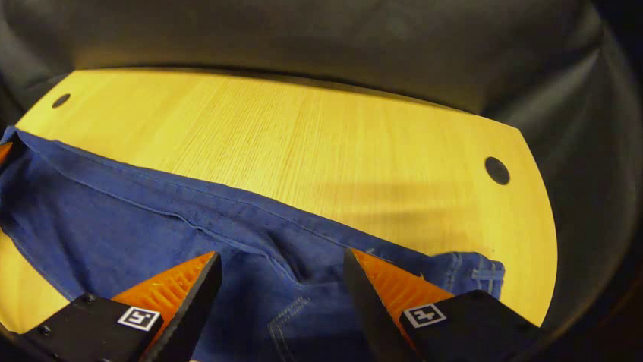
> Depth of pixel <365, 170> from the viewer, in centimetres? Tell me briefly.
28.1 cm.
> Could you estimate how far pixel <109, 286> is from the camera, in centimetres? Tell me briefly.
Roughly 14.1 cm.
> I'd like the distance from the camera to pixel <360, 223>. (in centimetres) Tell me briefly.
Roughly 24.1 cm.
